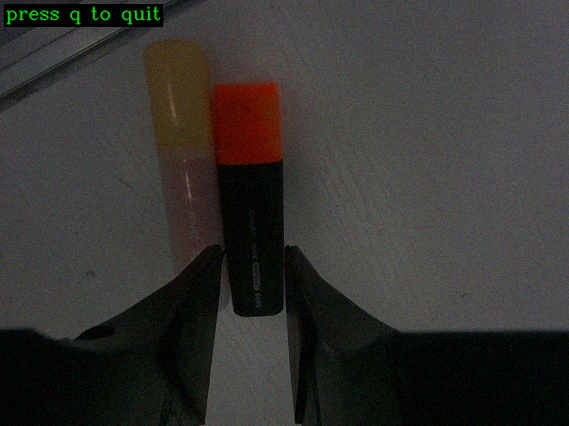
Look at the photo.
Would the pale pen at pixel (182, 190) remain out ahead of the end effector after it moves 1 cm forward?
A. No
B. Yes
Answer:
B
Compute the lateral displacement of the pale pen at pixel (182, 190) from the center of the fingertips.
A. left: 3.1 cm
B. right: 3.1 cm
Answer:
A
